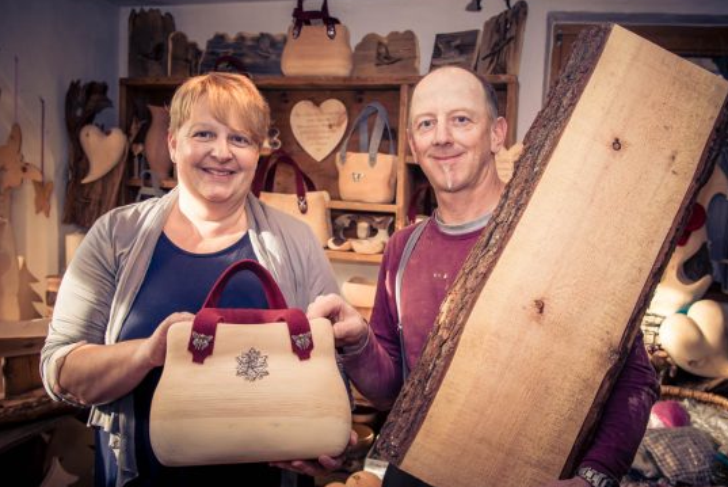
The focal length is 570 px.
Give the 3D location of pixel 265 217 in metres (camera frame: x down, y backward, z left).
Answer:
(-0.06, -1.46, 0.25)

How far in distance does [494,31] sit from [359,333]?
265 cm

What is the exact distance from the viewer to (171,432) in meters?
1.08

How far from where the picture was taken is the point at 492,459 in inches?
44.7

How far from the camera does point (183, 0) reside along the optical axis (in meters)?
4.05

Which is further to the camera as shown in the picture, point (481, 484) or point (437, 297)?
point (437, 297)

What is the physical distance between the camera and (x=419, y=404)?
1.16 metres

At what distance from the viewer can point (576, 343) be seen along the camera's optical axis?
1.17 metres

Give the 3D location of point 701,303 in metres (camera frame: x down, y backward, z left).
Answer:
(0.34, -3.22, -1.93)

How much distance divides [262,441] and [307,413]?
10 cm

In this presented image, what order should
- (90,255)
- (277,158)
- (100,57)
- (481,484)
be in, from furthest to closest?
(100,57)
(277,158)
(90,255)
(481,484)

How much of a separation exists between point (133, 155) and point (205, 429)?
3.28 m

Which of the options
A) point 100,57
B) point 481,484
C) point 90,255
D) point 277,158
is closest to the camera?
point 481,484

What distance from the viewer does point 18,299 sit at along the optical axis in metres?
2.68

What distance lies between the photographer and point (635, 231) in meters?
1.18

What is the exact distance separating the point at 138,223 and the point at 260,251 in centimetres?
30

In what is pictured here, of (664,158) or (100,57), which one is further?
(100,57)

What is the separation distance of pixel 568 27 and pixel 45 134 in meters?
3.31

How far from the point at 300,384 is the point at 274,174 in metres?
2.79

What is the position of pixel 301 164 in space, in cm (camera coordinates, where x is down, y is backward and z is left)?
(-53, -393, 42)

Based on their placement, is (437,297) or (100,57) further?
(100,57)

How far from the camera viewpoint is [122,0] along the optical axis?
407 centimetres

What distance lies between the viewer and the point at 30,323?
2.51 m
